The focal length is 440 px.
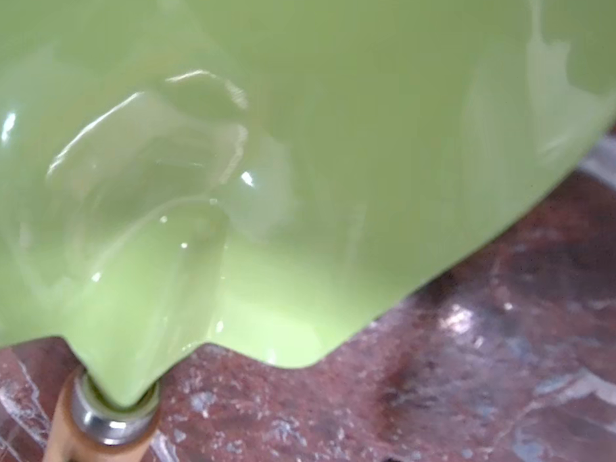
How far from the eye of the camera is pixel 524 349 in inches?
3.37

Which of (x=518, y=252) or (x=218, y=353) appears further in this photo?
(x=218, y=353)

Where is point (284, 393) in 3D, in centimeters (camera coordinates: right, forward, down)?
(-0.6, 10.1, 3.5)

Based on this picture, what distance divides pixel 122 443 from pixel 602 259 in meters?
0.093

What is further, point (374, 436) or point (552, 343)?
point (374, 436)

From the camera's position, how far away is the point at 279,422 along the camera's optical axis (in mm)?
107

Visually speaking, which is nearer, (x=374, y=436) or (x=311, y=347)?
(x=311, y=347)

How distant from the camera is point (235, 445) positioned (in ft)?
0.378

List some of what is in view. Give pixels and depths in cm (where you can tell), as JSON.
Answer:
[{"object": "green shovel", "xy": [147, 83]}, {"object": "wooden handle", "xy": [102, 457], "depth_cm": 8.8}]

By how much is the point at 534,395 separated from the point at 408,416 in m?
0.024

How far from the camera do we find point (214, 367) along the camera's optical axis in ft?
0.322

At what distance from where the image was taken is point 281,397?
4.00 inches

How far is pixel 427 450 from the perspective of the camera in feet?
0.348

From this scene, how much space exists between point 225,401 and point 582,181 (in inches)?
3.20

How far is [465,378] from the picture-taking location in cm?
9.2

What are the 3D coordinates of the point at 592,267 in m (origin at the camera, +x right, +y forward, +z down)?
(0.041, 0.075, 0.005)

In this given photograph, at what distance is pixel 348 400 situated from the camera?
0.326 ft

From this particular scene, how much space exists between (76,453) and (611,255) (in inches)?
4.08
